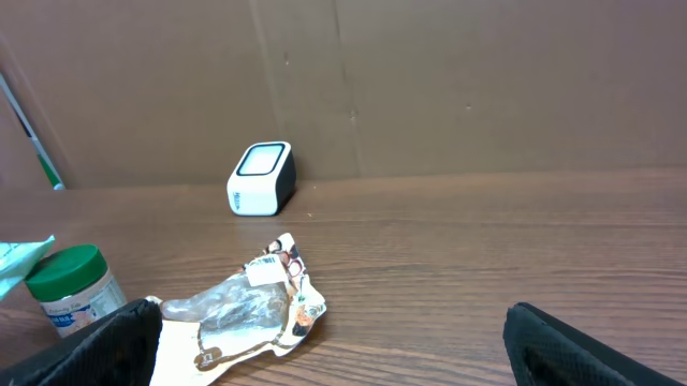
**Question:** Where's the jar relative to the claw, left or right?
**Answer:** Left

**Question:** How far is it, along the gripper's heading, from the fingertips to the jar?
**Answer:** Approximately 19.7 cm

